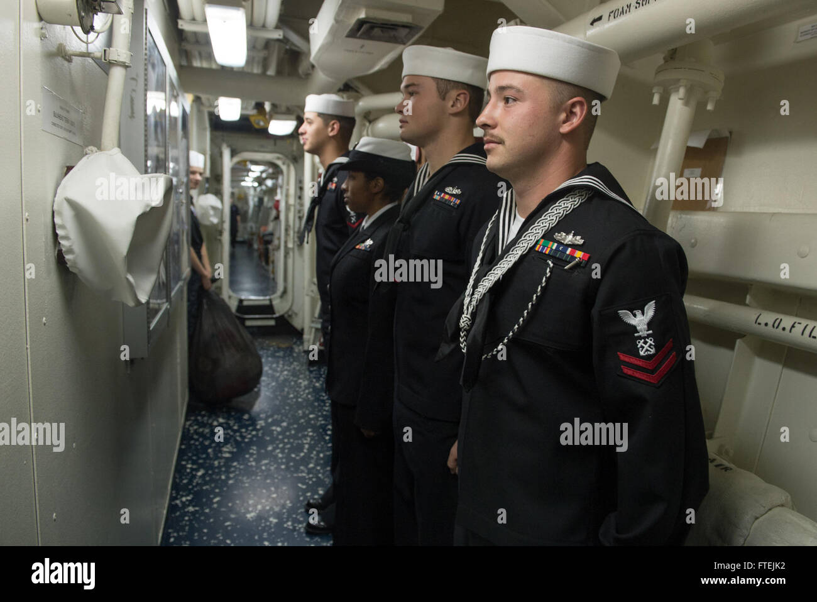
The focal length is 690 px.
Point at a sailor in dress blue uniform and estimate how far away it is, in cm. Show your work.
Location: (571, 329)
Edges: (542, 31), (591, 541)
Size in the image = sqrt((591 - 542)^2 + (541 - 31)^2) = 512 px
Physical size: about 99.4 cm
Distance = focal length * physical size / size in the image = 690 * 99.4 / 512 = 134.0 cm
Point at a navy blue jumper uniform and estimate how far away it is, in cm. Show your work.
Location: (421, 335)
Edges: (414, 541), (450, 159)
Size in the image = sqrt((450 - 414)^2 + (541 - 159)^2) = 384 px
Physical size: about 100.7 cm
Distance = focal length * physical size / size in the image = 690 * 100.7 / 384 = 180.9 cm
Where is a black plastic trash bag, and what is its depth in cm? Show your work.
Location: (221, 354)
Edges: (212, 289), (228, 400)
Size in the image = sqrt((228 - 212)^2 + (400 - 289)^2) = 112 px
Physical size: about 60.1 cm
Distance = focal length * physical size / size in the image = 690 * 60.1 / 112 = 370.3 cm
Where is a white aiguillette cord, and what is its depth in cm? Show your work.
Location: (509, 261)
Edges: (460, 348), (580, 188)
Size in the image = sqrt((580 - 460)^2 + (348 - 188)^2) = 200 px
Physical size: about 39.1 cm
Distance = focal length * physical size / size in the image = 690 * 39.1 / 200 = 134.9 cm
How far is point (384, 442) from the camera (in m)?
2.215
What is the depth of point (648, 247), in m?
1.246
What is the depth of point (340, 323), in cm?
228.6
